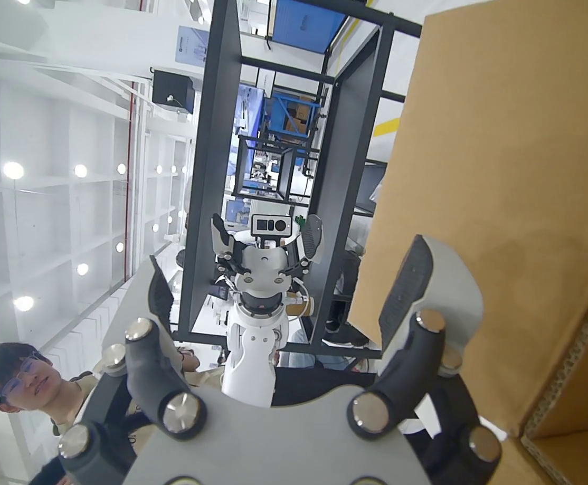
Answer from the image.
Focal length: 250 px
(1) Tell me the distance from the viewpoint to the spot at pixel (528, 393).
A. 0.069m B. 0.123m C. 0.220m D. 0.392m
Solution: B. 0.123m
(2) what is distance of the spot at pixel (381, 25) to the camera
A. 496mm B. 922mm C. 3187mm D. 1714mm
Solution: A. 496mm
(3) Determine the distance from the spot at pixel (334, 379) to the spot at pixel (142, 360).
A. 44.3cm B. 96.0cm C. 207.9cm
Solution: B. 96.0cm
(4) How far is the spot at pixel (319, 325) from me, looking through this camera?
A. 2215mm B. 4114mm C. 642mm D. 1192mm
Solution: C. 642mm
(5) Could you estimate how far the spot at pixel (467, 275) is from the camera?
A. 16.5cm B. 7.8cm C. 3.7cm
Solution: B. 7.8cm
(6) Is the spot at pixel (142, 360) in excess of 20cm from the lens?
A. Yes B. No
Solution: B. No
